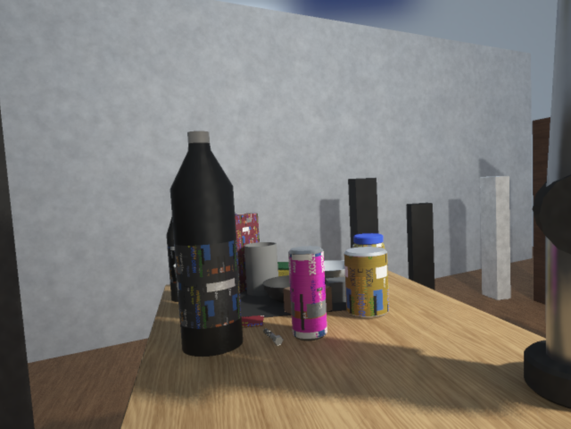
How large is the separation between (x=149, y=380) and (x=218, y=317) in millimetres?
112

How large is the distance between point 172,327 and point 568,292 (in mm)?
584

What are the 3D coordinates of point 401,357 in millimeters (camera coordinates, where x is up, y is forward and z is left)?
(-186, 528, -150)

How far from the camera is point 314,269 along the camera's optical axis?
600 millimetres

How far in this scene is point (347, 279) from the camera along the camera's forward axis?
2.295 ft

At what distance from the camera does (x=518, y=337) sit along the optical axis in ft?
1.843

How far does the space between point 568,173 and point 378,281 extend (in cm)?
35.2

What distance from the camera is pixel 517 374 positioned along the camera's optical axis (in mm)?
460

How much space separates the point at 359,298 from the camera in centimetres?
68.2

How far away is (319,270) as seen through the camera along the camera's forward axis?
0.606 m

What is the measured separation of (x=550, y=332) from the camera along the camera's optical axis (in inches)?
16.30

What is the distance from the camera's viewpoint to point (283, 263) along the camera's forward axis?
3.445 feet

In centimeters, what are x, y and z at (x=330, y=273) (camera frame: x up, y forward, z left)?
(-13.2, 91.3, -10.0)

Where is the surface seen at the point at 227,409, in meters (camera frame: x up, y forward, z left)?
(-0.204, 0.440, 0.060)

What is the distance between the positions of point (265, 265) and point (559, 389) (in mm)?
576

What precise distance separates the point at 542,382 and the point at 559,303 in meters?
0.083

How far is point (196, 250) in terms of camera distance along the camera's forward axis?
22.54 inches
